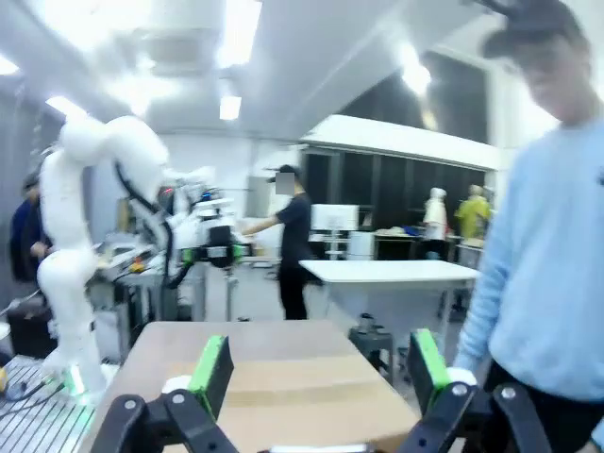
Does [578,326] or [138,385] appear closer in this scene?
[578,326]

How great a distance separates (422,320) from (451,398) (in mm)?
3896

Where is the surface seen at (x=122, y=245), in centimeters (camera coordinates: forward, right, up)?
(268.5, -160.4, -10.2)

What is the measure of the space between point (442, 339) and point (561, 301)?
1940 millimetres

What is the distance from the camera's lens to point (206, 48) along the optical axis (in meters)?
2.745

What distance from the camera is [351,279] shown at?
1.771 meters

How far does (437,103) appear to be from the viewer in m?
5.567

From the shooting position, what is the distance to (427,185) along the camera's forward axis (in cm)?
621.9

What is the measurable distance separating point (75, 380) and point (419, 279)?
172.6 centimetres

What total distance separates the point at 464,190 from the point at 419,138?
143.9cm

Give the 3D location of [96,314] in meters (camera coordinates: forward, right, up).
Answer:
(2.054, -1.478, -0.567)

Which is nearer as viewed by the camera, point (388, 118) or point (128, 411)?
point (128, 411)

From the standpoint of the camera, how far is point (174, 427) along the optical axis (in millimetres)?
88

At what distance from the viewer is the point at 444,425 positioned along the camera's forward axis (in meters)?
0.081

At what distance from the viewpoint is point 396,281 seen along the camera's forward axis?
5.977ft

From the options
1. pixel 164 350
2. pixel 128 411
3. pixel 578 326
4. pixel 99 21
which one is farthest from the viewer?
pixel 99 21

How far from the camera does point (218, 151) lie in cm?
571.5

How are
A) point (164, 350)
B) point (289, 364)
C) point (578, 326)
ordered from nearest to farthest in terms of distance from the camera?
1. point (578, 326)
2. point (289, 364)
3. point (164, 350)

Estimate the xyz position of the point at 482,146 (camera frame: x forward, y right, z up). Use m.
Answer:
(5.960, 3.442, 1.710)

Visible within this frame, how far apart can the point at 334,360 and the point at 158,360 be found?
434 millimetres

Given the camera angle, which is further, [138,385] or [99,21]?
[99,21]

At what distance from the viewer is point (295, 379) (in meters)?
0.512

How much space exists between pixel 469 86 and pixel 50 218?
21.944 feet
